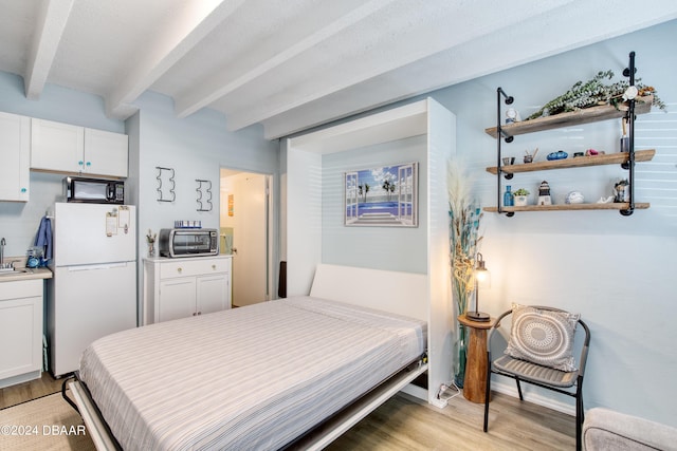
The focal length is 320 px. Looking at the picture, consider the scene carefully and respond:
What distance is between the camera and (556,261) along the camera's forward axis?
91.9 inches

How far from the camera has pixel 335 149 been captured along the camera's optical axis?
140 inches

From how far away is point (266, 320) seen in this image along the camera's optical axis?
8.23 ft

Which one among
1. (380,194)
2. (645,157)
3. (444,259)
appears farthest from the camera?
(380,194)

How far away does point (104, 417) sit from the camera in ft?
5.02

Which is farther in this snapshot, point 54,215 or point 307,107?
point 307,107

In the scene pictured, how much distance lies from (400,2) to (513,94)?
1223 mm

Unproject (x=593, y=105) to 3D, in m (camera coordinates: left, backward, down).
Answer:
(-1.63, -2.04, -0.77)

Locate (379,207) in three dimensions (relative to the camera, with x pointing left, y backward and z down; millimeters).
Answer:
(-427, -3336, -188)

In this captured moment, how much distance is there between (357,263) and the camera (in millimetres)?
3539

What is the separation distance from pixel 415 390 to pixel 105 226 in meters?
3.11

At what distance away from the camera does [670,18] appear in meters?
1.85

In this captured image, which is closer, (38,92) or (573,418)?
(573,418)

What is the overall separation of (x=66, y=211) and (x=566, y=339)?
404cm

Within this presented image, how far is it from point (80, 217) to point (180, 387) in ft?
7.51

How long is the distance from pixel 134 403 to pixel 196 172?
2.86 m

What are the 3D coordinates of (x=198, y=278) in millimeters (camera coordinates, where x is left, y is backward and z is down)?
(1489, -3381, 562)

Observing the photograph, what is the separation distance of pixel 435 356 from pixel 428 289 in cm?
53

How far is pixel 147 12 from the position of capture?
2.06 m

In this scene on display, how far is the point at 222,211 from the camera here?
18.1ft

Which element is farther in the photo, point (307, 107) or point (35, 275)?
point (307, 107)

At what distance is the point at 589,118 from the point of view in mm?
2146

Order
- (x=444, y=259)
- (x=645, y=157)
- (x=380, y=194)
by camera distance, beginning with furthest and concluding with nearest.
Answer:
(x=380, y=194), (x=444, y=259), (x=645, y=157)
